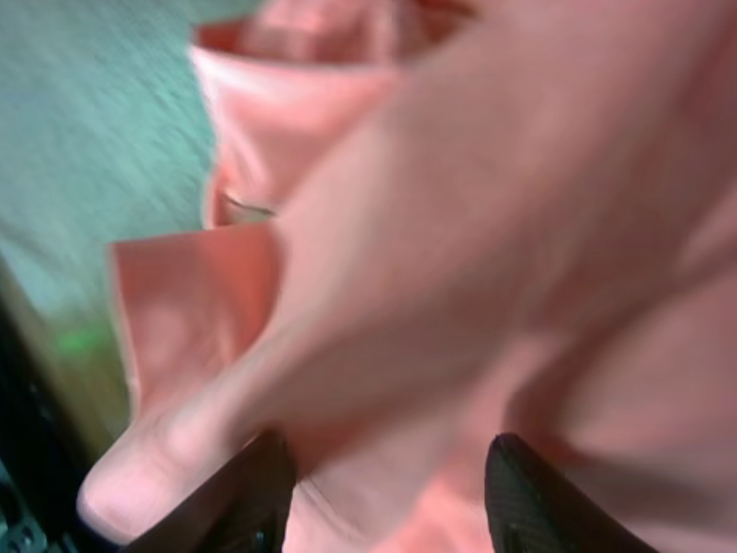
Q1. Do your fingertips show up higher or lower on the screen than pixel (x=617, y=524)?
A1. In the image, the fingertips appear higher than pixel (x=617, y=524).

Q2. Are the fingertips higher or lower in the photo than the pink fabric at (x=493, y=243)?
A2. In the photo, the fingertips appear lower than the pink fabric at (x=493, y=243).

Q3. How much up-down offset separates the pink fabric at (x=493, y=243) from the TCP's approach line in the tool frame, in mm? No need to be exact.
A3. A correction of 29 mm up.

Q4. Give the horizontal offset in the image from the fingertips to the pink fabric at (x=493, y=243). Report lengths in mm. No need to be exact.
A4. Estimate: 24 mm right.

